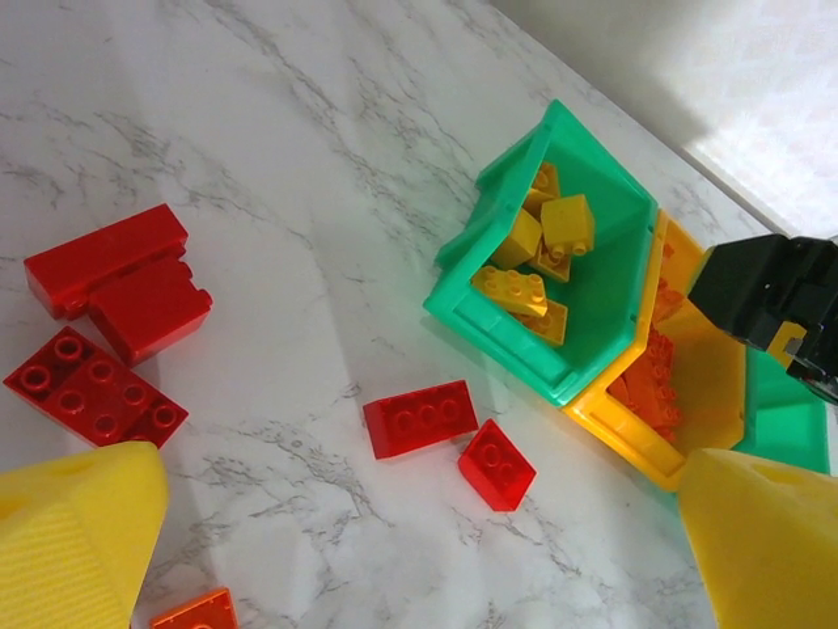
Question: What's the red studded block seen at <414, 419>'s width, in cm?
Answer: 3cm

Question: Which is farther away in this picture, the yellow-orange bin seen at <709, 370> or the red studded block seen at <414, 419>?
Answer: The yellow-orange bin

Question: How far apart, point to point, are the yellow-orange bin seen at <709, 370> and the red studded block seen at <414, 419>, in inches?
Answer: 10in

